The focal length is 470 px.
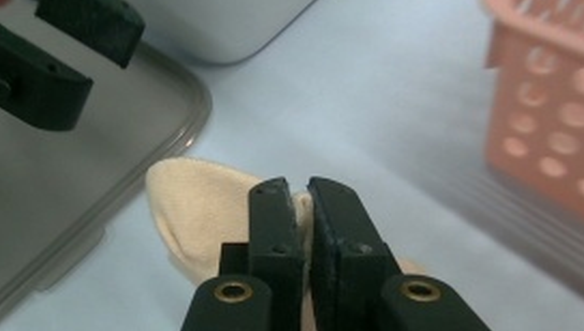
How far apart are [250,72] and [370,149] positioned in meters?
0.092

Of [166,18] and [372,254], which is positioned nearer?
[372,254]

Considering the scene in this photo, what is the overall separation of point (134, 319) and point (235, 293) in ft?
0.499

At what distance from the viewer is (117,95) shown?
0.284m

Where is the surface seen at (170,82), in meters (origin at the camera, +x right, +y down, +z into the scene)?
(-0.073, -0.050, 0.280)

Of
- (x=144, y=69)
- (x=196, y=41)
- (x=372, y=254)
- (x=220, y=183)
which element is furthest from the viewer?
(x=144, y=69)

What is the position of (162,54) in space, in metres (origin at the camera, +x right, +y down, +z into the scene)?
(-0.082, -0.069, 0.293)

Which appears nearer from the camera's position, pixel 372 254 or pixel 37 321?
pixel 372 254

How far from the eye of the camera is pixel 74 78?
0.138m

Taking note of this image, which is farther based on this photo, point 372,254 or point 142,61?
point 142,61

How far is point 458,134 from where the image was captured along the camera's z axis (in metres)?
0.224

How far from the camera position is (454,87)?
0.241 m

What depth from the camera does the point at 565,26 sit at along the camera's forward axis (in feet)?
0.653

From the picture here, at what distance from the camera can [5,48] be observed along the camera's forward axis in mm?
130

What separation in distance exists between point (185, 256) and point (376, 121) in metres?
0.138

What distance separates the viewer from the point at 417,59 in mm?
257

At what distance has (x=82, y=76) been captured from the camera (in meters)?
0.141

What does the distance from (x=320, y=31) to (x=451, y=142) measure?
110 mm

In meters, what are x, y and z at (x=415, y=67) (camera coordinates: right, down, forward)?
(0.064, -0.051, 0.253)

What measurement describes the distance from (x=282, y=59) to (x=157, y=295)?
15.1 centimetres

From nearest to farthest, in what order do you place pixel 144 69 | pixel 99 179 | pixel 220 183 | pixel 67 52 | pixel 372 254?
pixel 372 254 → pixel 220 183 → pixel 99 179 → pixel 144 69 → pixel 67 52

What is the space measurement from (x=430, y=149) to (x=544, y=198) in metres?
0.051

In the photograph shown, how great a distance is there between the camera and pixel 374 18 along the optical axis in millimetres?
282
